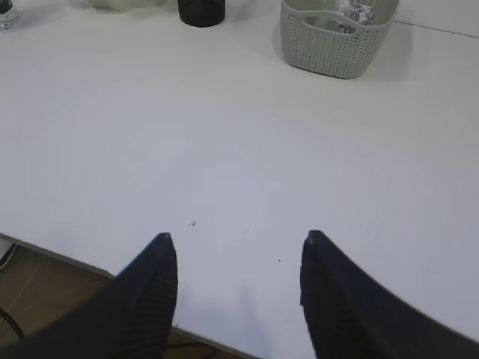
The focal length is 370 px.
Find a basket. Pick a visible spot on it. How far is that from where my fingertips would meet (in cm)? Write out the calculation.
Where the fingertips would meet: at (237, 242), depth ≈ 12.1 cm
Basket: at (333, 44), depth ≈ 49.5 cm
Forward = object depth − fingertip depth = 49.5 − 12.1 = 37.4 cm
Right of the fingertips ≈ 12.5 cm
Down from the fingertips ≈ -18.7 cm
Straight-line distance = √(forward² + right² + down²) = √(37.4² + 12.5² + (-18.7)²) = 43.6 cm
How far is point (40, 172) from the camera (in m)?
0.415
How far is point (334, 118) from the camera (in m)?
0.486
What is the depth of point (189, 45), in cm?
58.0
